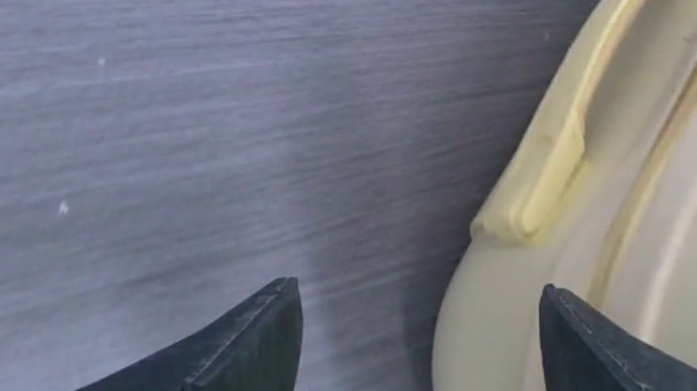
TCP to the moulded handle @ x=572, y=85 along tool axis	12.1 cm
side offset the moulded handle @ x=572, y=85	Right: 5.9 cm
